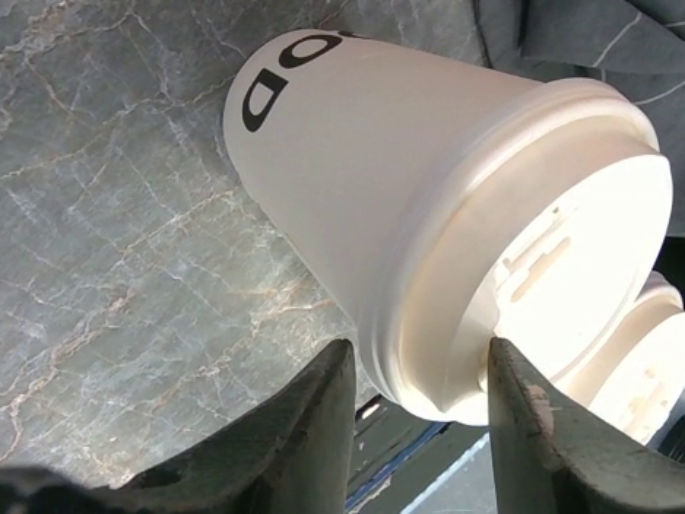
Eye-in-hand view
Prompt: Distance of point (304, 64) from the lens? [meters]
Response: 0.182 m

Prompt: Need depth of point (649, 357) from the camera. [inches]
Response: 8.1 in

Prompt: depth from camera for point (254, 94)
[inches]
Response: 7.4 in

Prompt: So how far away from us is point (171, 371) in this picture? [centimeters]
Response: 25.0 cm

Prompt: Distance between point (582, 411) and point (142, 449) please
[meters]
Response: 0.208 m

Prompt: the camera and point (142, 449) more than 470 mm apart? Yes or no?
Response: No

